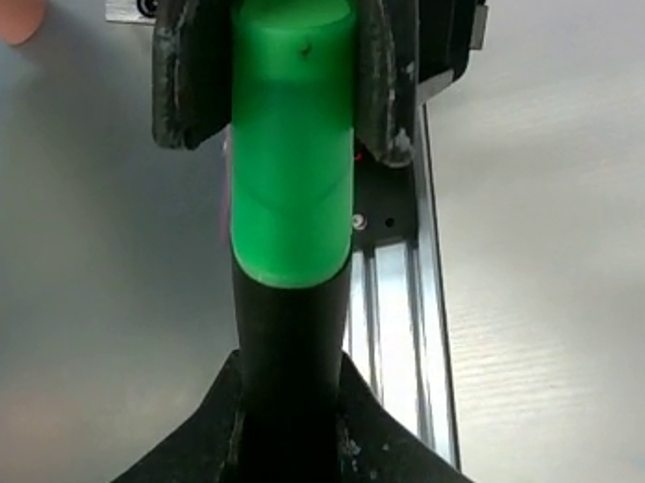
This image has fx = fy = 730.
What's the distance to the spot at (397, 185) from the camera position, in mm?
Roughly 469 mm.
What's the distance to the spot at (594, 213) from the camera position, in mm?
Roughly 418 mm.
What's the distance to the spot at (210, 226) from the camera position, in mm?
Roughly 540 mm.
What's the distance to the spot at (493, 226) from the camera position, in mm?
Roughly 442 mm.
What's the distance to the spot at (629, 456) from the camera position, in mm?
Roughly 367 mm.
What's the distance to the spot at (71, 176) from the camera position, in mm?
Roughly 630 mm.
